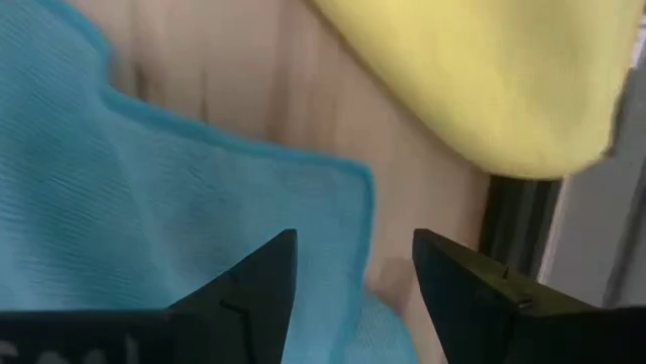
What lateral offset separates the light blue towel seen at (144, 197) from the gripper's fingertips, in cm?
That's 7.8 centimetres left.

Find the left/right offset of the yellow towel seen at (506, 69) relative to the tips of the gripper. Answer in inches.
That's 2.2 inches right.

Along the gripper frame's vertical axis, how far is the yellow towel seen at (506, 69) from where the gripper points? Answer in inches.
You'd move 2.1 inches up.

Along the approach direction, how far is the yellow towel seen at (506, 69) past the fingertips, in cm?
About 3.1 centimetres, forward only.

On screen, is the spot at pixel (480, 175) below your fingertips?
No.

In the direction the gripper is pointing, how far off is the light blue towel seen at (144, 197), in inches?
0.7 inches in the pointing direction.

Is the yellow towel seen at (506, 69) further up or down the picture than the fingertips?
The yellow towel seen at (506, 69) is further up in the picture.

